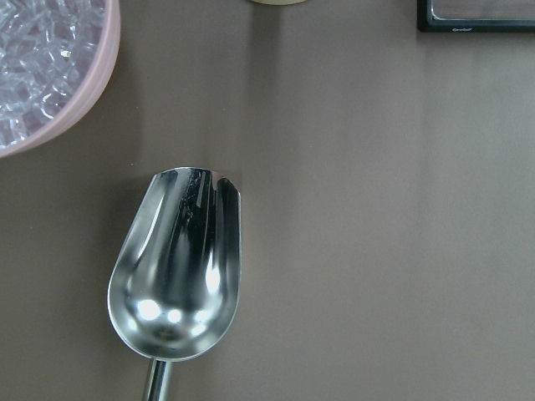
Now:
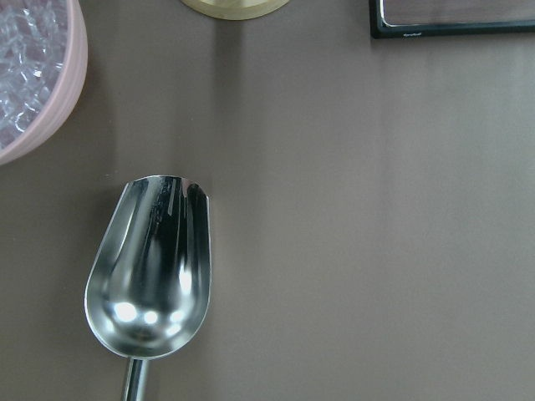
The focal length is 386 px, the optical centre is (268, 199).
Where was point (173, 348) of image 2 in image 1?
[198, 350]
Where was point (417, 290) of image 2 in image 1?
[449, 298]
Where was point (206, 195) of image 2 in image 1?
[236, 189]
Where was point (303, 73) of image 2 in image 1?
[343, 65]
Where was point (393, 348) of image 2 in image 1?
[421, 357]
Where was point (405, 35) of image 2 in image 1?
[453, 30]
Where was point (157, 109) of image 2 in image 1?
[187, 96]
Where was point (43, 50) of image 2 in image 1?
[71, 28]
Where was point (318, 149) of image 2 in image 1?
[355, 147]
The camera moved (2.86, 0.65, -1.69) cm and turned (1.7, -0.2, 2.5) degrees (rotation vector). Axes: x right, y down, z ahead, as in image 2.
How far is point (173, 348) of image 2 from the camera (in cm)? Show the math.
Same point in image 1: (198, 350)
Lens distortion: small
With the camera's turn undone = (198, 350) rotated by (-1.7, 0.2, -2.5) degrees = (206, 366)
Parallax in x = 206 − 173 = 33 px
Pixels from centre = 206 − 268 = -62 px
Depth = (focal length × move right − pixels from centre × move ahead) / parallax = (386 × 2.86 − (-62) × (-1.69)) / 33 = (1103.96 − 104.78) / 33 = 999.18 / 33 = 30.3 cm
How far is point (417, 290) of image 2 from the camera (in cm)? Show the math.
Same point in image 1: (449, 298)
Lens distortion: small
With the camera's turn undone = (449, 298) rotated by (-1.7, 0.2, -2.5) degrees = (457, 302)
Parallax in x = 457 − 417 = 40 px
Pixels from centre = 457 − 268 = 189 px
Depth = (focal length × move right − pixels from centre × move ahead) / parallax = (386 × 2.86 − 189 × (-1.69)) / 40 = (1103.96 − (-319.41)) / 40 = 1423.37 / 40 = 35.6 cm
